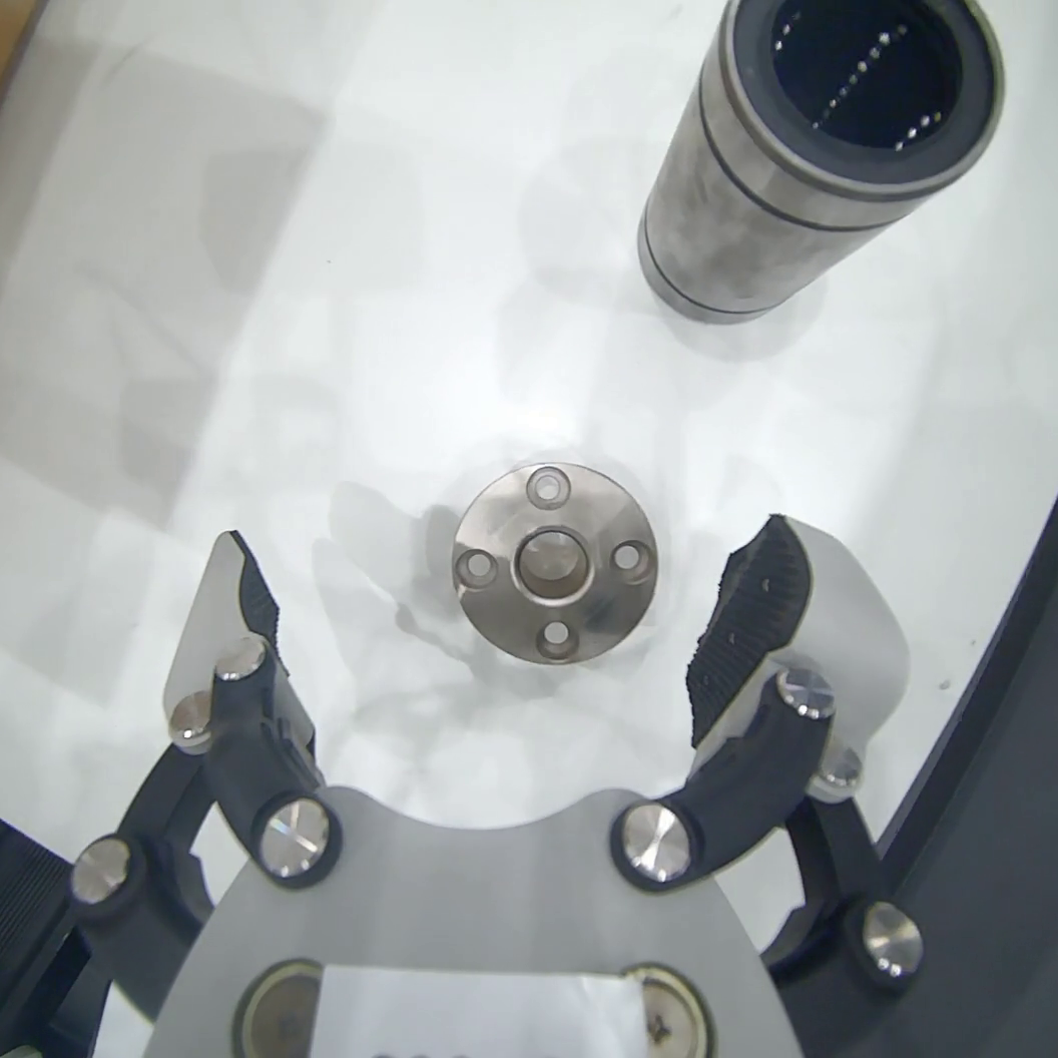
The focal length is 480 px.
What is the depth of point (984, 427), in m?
0.14
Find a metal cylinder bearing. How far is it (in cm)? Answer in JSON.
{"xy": [812, 150], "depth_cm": 7.3}
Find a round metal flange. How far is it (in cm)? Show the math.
Position in the image: (557, 573)
Endpoints: (452, 563), (656, 563)
Size in pixels = 656 − 452 = 204 px
Actual size ≈ 5.6 cm
Distance = focal length × actual size / size in pixels = 480 × 5.6 / 204 = 13.2 cm
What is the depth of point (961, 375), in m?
0.14
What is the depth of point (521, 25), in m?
0.14
